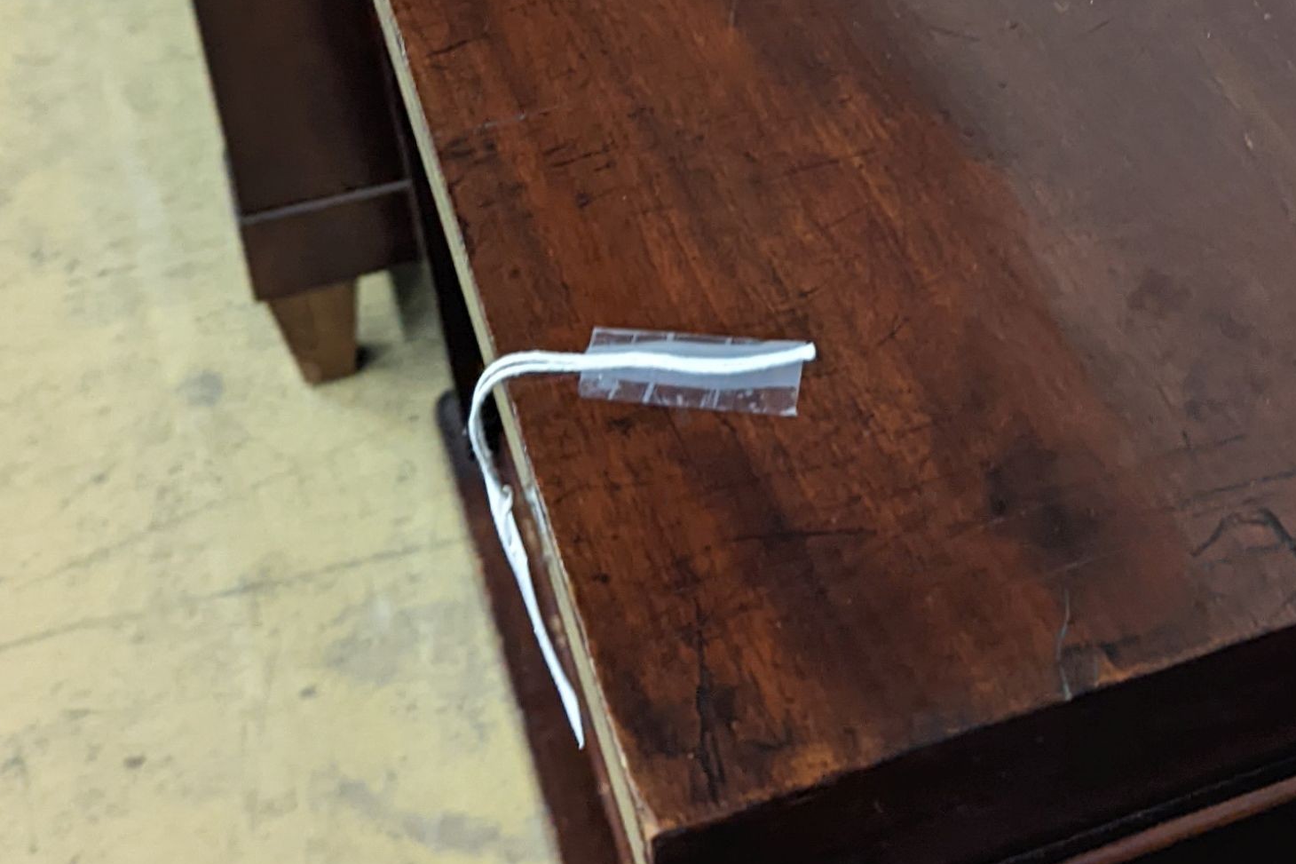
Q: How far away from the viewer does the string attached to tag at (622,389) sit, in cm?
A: I'd say 99.3 cm.
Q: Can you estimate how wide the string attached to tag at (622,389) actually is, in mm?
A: My estimate is 85 mm.
